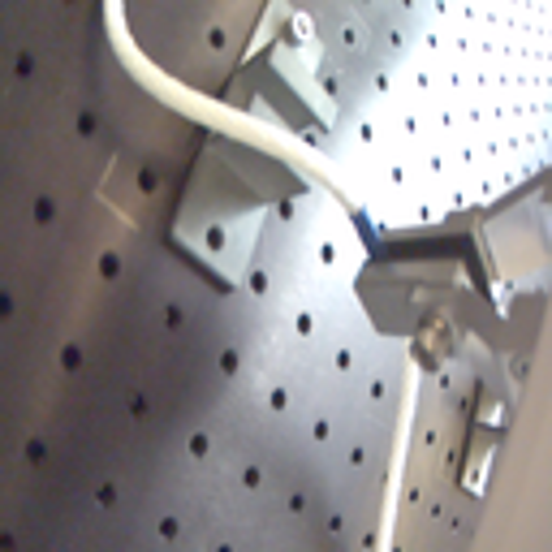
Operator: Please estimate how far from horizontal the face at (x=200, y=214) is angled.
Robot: Roughly 2 degrees
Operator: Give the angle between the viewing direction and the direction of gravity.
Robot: Roughly 35 degrees
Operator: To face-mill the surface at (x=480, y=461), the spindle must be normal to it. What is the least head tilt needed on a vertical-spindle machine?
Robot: Roughly 4 degrees
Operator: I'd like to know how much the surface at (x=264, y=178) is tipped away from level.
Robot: Roughly 89 degrees
